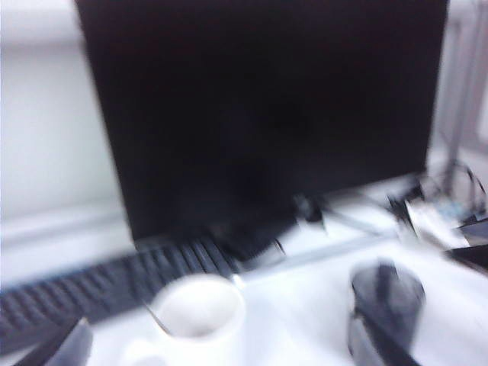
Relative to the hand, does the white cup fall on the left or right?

left

